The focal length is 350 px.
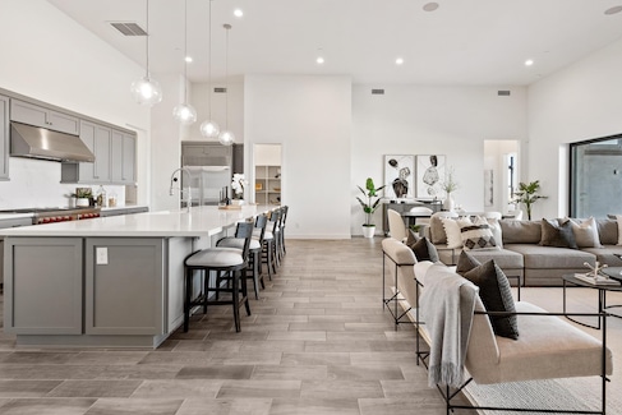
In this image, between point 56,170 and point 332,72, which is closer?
point 56,170

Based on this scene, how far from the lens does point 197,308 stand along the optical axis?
351 centimetres

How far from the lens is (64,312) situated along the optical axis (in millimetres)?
2783

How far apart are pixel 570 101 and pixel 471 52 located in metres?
2.59

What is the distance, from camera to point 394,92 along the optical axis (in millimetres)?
8949

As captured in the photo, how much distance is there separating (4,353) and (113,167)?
4856mm

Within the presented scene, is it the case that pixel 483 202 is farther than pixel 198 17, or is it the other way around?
pixel 483 202

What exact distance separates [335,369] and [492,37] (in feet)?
20.9

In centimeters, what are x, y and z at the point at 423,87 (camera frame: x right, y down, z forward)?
(297, -318, 893)

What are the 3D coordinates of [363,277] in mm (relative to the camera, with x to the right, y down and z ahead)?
(733, 954, 4841)

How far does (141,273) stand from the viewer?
2741 millimetres

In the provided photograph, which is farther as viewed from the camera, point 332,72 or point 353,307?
point 332,72

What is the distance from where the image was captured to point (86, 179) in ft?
20.2

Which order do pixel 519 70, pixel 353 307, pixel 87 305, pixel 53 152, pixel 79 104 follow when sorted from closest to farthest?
pixel 87 305, pixel 353 307, pixel 53 152, pixel 79 104, pixel 519 70

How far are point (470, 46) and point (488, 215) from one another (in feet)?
10.7

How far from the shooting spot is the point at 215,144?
861 centimetres

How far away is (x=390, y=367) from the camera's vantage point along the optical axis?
7.97ft

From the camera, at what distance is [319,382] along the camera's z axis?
226 cm

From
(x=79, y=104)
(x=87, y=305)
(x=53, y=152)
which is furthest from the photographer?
(x=79, y=104)

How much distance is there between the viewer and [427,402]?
2025 millimetres

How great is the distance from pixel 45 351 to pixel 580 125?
30.1 feet

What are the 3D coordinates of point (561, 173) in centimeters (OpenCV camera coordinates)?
(572, -80, 772)

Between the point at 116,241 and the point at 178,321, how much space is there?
828mm
